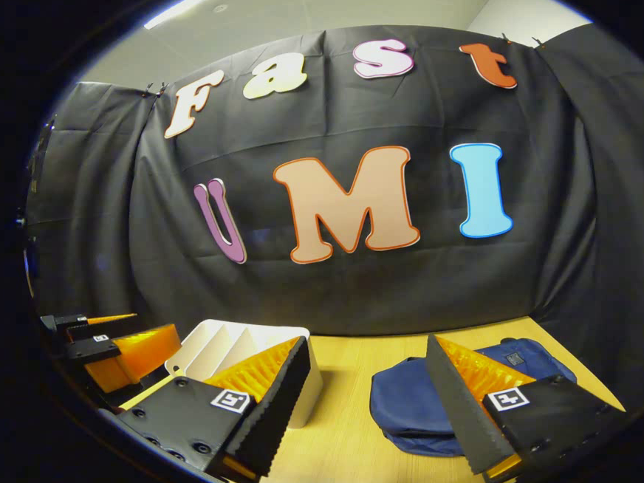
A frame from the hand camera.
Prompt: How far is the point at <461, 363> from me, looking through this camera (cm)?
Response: 9.3 cm

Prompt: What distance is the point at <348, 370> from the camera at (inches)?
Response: 21.4 in

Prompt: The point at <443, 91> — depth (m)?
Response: 0.453 m

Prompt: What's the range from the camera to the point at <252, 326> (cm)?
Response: 52.7 cm

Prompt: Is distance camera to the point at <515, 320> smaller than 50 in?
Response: yes

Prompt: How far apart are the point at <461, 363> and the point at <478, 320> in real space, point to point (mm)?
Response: 644 mm

